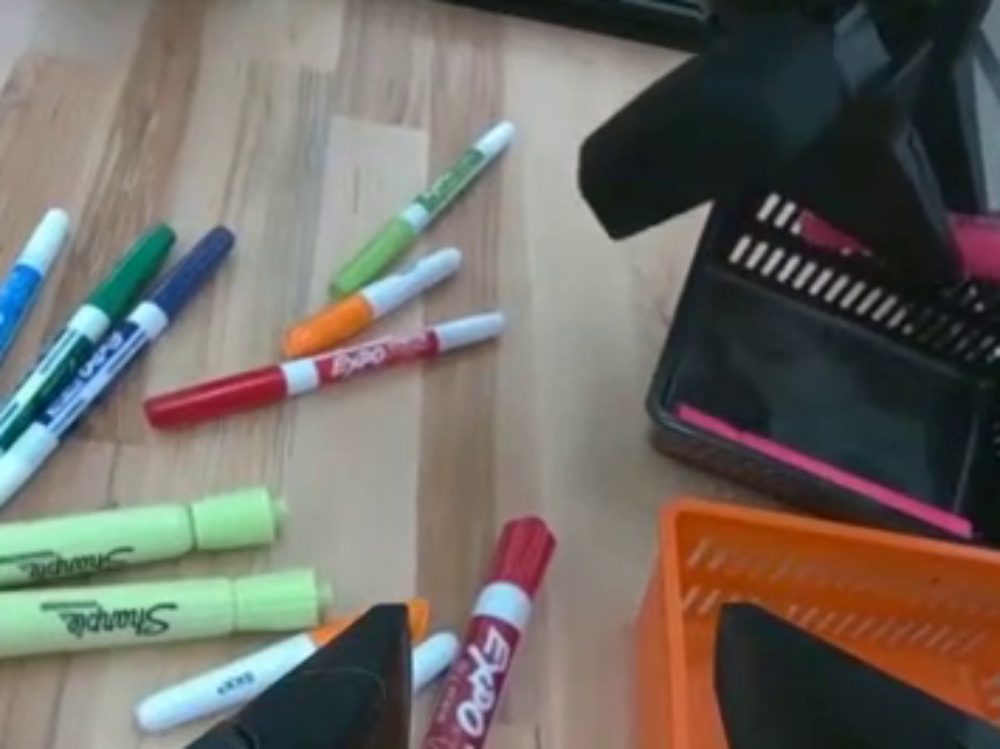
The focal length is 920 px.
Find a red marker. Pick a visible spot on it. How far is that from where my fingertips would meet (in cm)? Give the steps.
Where the fingertips would meet: at (564, 632), depth ≈ 10.9 cm
Red marker: at (252, 389), depth ≈ 30.7 cm
Forward = object depth - fingertip depth = 30.7 - 10.9 = 19.8 cm
Right of the fingertips ≈ -8.6 cm
Down from the fingertips ≈ -4.8 cm
Total distance = sqrt(forward^2 + right^2 + down^2) = sqrt(19.8^2 + (-8.6)^2 + (-4.8)^2) = 22.1 cm
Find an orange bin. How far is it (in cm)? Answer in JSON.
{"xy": [990, 626], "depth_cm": 30.2}
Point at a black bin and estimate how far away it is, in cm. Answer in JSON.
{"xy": [897, 398], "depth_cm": 38.1}
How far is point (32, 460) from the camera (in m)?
0.278
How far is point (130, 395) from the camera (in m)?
0.305
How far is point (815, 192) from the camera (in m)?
0.270
